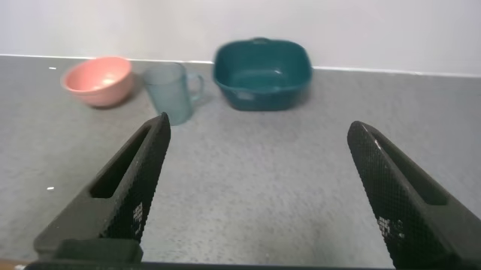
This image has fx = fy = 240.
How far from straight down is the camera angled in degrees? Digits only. 44
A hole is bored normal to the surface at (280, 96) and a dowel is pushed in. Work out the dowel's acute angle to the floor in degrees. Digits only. 20
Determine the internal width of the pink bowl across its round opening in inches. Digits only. 5
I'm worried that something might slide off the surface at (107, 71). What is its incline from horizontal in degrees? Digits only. 65
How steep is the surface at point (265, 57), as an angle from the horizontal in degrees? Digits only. 76
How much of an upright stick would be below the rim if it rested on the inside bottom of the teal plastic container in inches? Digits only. 3
